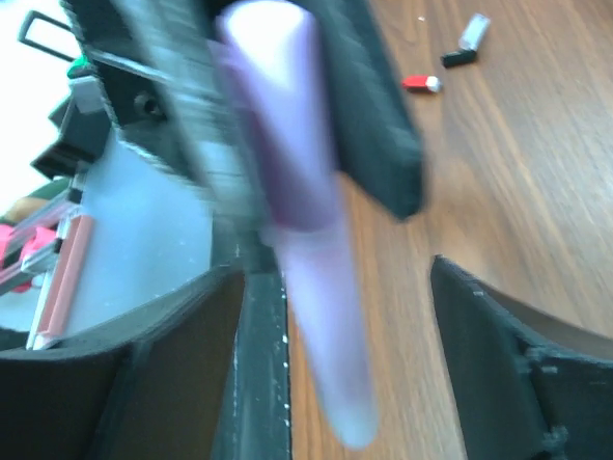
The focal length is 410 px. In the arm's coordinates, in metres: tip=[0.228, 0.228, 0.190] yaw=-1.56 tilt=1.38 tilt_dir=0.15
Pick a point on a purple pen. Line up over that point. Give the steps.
Purple pen: pixel (268, 36)
Spot straight below the gripper: (483, 338)
Offset right in the picture ≈ 0.048 m, after correcting for the viewing angle (in raw pixels, the point is left of the landing spot)
Offset up in the picture ≈ 0.002 m
Picture right, in the arm's axes = (cos(yaw), sin(yaw)) = (cos(-1.56), sin(-1.56)) = (0.011, -1.000)
Picture up, in the arm's axes = (-sin(yaw), cos(yaw)) = (1.000, 0.011)
Move = offset right × picture right + offset up × picture up = 0.048 × (0.011, -1.000) + 0.002 × (1.000, 0.011) = (0.003, -0.048) m
Goal = tip + move = (0.228, 0.228) + (0.003, -0.048) = (0.231, 0.180) m
Distance to move = √(0.003² + (-0.048)²) = 0.048 m
Lined up to begin with (within 0.02 m)? 0.048 ≥ 0.02, so no
